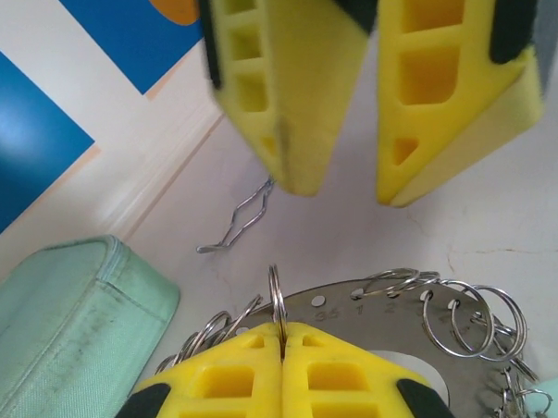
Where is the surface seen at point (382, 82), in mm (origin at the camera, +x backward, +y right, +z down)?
(-73, 21, -25)

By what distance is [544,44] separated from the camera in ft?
0.21

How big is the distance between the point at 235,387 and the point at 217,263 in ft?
1.03

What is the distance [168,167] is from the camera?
2.193ft

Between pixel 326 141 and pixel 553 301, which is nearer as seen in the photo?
pixel 326 141

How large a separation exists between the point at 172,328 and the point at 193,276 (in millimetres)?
61

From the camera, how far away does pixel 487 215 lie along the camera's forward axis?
24.5cm

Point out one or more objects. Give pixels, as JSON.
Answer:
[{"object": "keyring", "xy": [403, 306]}]

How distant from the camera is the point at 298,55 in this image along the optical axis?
0.09 m

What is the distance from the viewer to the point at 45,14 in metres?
0.53

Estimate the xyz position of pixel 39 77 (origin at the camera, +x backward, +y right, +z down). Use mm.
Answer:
(-522, -348, -192)

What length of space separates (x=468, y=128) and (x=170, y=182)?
63.0 centimetres

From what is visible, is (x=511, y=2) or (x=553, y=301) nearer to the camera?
(x=511, y=2)

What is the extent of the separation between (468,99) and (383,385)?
53 mm

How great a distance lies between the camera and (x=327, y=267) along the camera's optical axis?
29.3cm

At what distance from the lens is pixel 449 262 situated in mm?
237

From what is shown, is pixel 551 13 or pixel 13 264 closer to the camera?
pixel 551 13

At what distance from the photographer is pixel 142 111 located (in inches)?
25.08
